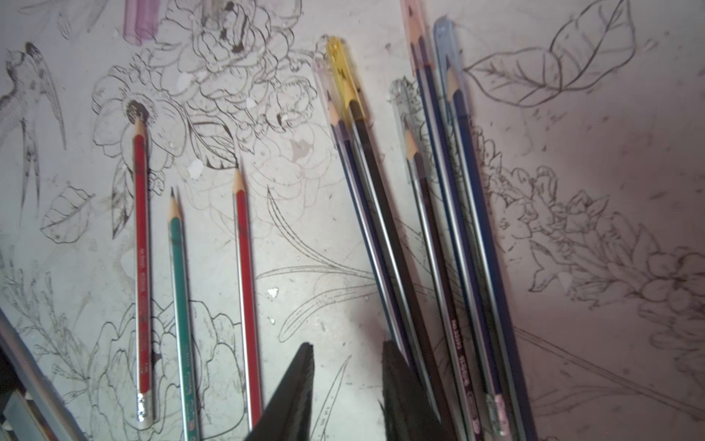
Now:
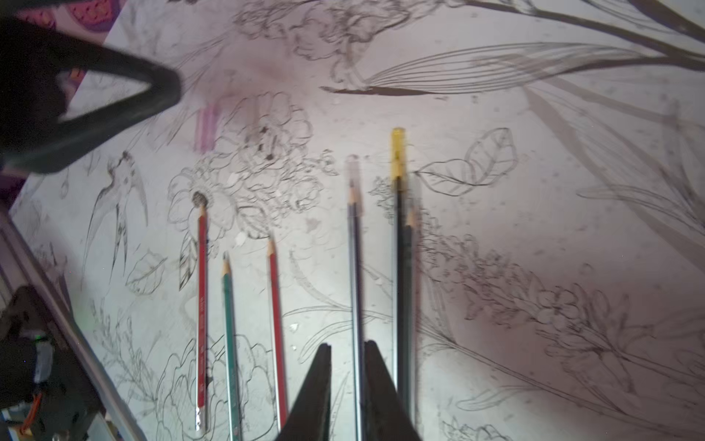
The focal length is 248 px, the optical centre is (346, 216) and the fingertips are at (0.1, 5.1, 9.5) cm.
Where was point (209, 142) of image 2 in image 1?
[147, 26]
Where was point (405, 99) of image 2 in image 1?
out of view
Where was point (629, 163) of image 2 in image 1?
out of view
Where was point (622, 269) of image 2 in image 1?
out of view
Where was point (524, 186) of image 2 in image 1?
[645, 92]
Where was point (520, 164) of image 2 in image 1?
[640, 56]
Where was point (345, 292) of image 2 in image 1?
[348, 247]
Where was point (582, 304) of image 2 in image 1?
out of view
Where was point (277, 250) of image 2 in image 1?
[248, 186]
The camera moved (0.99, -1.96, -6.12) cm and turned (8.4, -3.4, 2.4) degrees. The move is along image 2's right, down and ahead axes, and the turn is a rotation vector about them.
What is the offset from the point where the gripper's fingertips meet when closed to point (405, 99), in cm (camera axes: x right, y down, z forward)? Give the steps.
Same point in image 1: out of view, so can't triangulate
Depth ≈ 19.9 cm
Right of the camera ≈ 4.7 cm
Down from the camera ≈ -8.8 cm
From the fingertips = (right, down, depth) - fingertips = (4.7, -8.8, 19.9) - (0.1, 5.1, 9.5) = (4.6, -13.9, 10.4) cm
Is that point where the fingertips would close? no
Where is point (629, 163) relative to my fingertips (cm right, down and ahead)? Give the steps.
Same point in image 1: out of view, so can't triangulate
Depth ≈ 14.6 cm
Right of the camera ≈ 16.7 cm
Down from the camera ≈ -2.9 cm
From the fingertips = (right, down, depth) - fingertips = (16.7, -2.9, 14.6) - (0.1, 5.1, 9.5) = (16.6, -8.0, 5.1) cm
Is that point where the fingertips would close? no
